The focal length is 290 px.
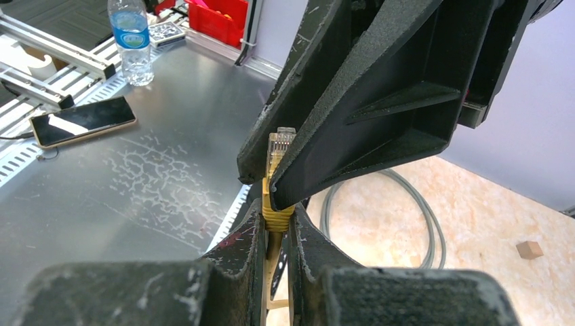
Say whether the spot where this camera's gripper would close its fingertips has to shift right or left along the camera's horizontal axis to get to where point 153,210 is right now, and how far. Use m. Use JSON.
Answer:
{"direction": "left", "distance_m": 0.228}

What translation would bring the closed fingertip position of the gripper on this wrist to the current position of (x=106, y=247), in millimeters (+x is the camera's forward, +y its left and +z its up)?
(307, 280, -109)

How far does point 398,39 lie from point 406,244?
0.592m

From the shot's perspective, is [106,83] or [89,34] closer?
[106,83]

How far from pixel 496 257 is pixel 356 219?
331 millimetres

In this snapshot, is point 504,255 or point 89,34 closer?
point 504,255

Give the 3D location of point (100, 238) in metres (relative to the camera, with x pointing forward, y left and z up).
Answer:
(0.460, 0.297, -0.116)

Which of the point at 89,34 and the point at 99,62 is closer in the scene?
the point at 99,62

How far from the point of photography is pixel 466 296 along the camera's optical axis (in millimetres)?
31

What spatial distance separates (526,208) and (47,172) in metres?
1.067

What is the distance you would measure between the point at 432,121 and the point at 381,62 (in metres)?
0.047

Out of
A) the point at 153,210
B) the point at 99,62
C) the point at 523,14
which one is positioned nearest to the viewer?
the point at 523,14

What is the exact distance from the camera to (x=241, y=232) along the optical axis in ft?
0.324

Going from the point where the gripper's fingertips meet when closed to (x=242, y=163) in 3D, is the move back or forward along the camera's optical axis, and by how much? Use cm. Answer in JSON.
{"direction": "back", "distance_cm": 3.0}

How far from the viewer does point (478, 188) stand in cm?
74.9

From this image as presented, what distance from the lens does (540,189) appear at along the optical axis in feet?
2.667

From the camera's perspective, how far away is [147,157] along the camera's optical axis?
0.561 meters

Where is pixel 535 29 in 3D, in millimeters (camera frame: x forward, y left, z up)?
(558, -477, 260)

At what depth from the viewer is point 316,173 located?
0.099 m

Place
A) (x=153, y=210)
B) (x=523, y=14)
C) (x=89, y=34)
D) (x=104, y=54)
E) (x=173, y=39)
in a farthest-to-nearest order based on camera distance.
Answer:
(x=89, y=34) → (x=173, y=39) → (x=104, y=54) → (x=153, y=210) → (x=523, y=14)

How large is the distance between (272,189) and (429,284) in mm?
70

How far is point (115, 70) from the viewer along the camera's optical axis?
25.90 inches

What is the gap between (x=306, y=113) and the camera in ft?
0.413

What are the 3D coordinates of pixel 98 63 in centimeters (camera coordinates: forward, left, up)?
(63.0, 41.1, 22.0)

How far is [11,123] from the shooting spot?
530 millimetres

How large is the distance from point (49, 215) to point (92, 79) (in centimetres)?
32.7

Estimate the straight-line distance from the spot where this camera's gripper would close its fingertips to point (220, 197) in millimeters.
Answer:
424
